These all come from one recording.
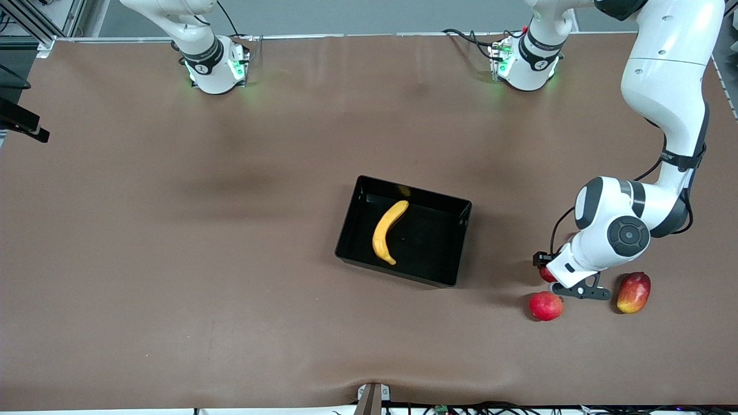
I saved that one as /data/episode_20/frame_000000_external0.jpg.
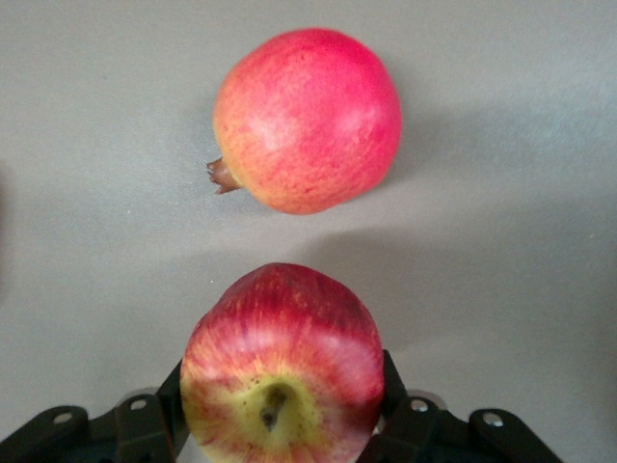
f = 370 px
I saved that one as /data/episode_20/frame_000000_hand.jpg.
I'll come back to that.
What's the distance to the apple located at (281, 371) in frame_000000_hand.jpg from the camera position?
10.6 cm.
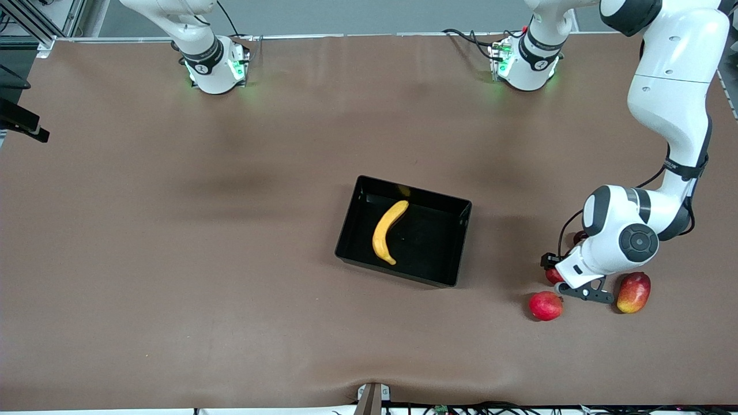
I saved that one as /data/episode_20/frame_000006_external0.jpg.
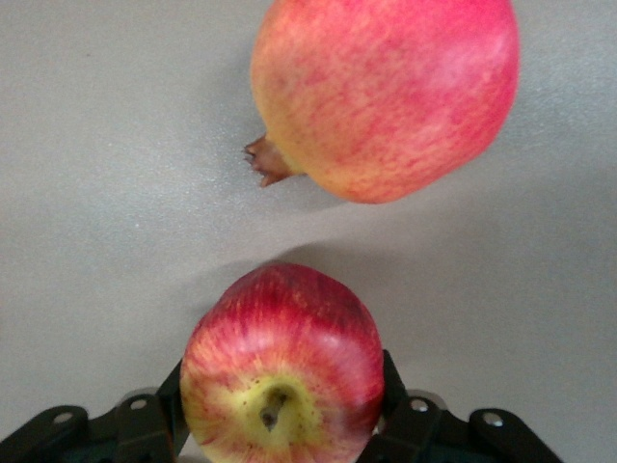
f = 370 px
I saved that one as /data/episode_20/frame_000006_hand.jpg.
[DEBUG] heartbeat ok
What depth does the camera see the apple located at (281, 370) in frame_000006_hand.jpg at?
10.6 cm.
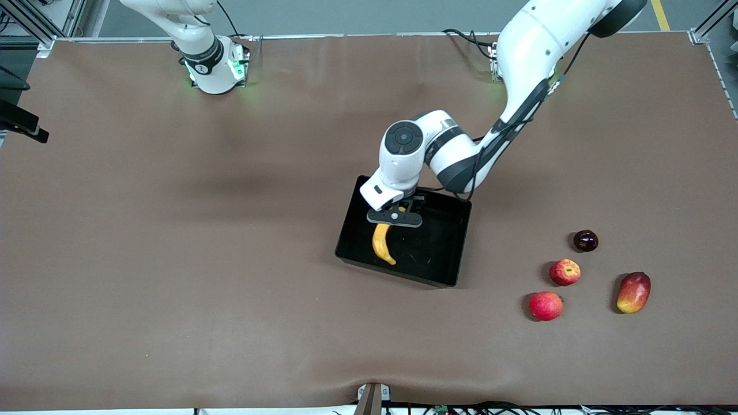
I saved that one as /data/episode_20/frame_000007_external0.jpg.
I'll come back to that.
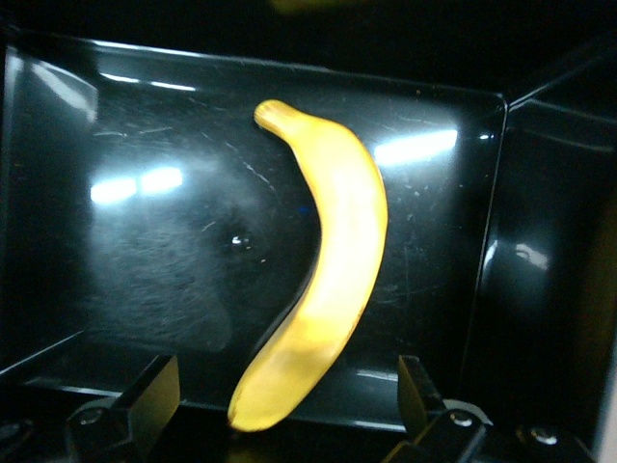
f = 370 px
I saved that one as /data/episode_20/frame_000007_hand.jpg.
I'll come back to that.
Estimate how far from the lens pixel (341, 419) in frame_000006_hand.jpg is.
10.8 cm.
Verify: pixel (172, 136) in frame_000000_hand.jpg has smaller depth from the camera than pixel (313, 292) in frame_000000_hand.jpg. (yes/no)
No.
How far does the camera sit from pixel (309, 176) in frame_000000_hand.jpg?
13.4 cm.
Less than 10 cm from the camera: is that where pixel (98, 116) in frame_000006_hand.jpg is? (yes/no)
No.
